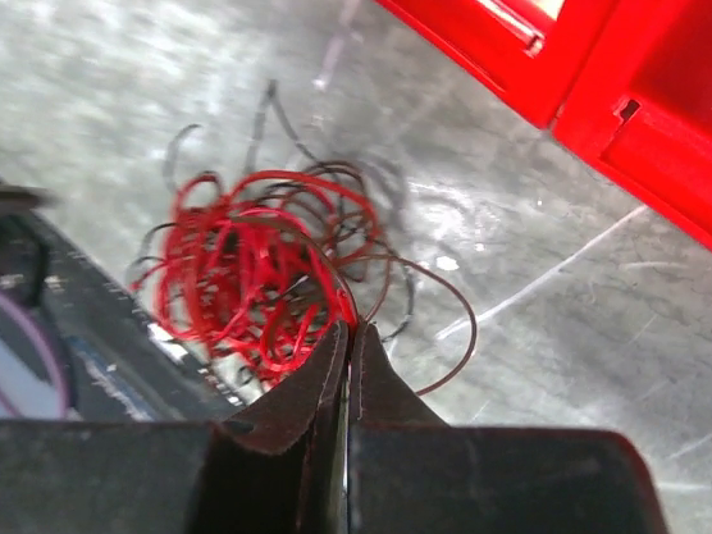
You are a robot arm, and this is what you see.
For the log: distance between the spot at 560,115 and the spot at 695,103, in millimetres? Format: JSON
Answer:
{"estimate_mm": 50}
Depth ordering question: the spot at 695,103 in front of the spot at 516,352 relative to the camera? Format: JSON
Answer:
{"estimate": true}
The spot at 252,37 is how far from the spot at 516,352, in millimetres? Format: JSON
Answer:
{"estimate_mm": 177}
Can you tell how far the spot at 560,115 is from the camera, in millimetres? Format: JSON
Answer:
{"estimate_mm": 134}
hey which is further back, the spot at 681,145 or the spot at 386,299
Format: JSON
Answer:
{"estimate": "spot at 386,299"}
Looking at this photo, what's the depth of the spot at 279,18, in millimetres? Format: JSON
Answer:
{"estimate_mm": 216}
